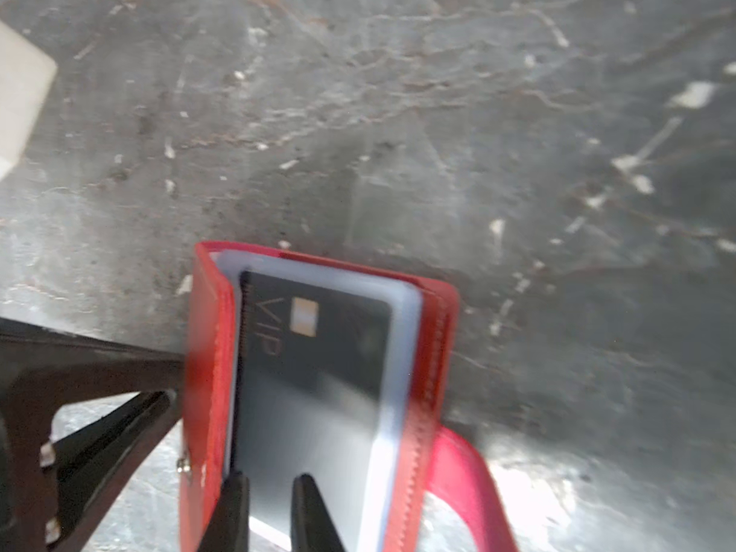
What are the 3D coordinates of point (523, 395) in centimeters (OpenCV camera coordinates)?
(4.2, 3.2, 13.1)

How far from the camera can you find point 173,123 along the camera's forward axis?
0.15m

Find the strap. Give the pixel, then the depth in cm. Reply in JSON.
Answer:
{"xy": [468, 487], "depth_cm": 12.9}

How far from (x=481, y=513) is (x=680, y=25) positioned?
122mm

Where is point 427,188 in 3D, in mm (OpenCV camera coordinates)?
(16, -25, 129)

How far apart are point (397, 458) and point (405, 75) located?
0.11 meters

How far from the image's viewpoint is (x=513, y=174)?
0.405 ft

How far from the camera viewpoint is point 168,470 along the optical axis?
0.17 m

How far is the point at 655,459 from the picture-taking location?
126 mm

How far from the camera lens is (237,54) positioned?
0.14m

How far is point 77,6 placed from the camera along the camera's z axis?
15.0 centimetres

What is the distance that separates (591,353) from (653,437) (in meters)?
0.02

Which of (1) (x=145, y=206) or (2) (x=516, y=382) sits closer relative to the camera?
(2) (x=516, y=382)

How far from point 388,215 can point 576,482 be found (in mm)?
86

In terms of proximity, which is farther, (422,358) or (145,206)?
(145,206)

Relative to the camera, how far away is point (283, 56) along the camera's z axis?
5.22 inches

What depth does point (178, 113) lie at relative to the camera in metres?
0.14
